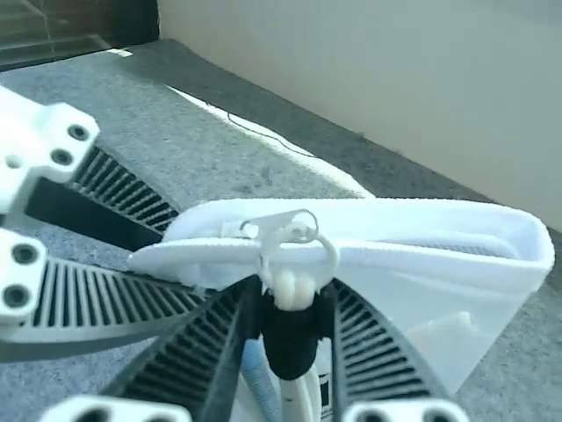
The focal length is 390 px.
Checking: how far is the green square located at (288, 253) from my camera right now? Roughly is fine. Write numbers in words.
green square not visible
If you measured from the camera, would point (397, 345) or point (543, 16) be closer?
point (397, 345)
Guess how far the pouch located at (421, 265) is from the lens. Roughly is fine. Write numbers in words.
twelve centimetres
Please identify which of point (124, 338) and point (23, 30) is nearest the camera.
point (124, 338)
